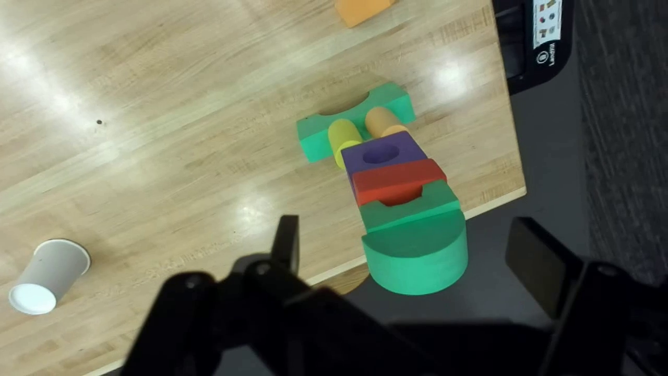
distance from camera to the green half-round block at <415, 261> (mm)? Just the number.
270

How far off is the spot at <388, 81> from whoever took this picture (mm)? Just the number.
566

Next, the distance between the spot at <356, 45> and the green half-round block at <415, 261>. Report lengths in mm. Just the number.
367

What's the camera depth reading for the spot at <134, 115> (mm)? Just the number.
536

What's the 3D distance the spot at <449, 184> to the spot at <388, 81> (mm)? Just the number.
223

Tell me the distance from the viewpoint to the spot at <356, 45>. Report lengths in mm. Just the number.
535

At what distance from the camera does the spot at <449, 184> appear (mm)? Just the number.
674

